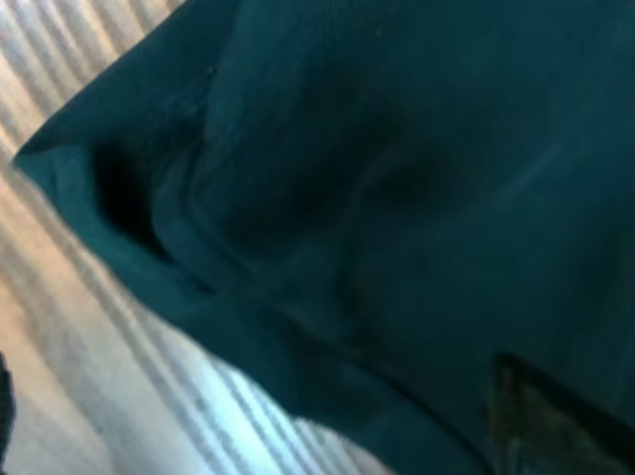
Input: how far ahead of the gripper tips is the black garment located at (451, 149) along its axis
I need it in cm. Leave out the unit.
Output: 5.1
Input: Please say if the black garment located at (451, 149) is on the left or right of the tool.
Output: right
